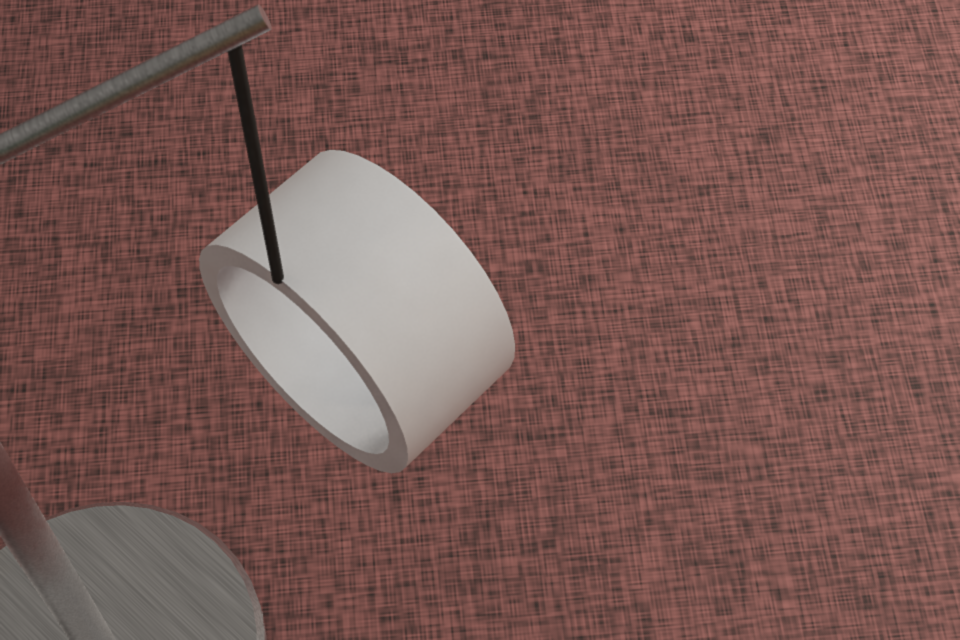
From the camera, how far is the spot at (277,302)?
0.521 meters.
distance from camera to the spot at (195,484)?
0.695 meters.
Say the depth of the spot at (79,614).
0.587 meters.
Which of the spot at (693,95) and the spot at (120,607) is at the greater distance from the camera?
The spot at (693,95).
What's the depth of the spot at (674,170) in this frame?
0.783 meters.
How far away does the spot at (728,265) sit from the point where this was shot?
0.756 meters.
